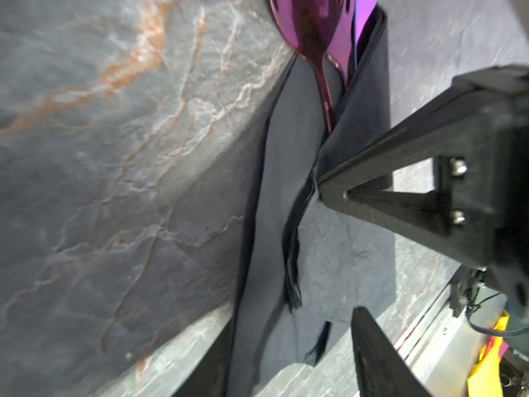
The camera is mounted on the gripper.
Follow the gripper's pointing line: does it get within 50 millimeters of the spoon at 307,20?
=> nope
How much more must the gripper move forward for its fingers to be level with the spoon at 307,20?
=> Something like 6.6 centimeters.
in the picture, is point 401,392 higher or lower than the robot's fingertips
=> In the picture, point 401,392 appears lower than the robot's fingertips.
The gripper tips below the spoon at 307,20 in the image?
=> Yep.
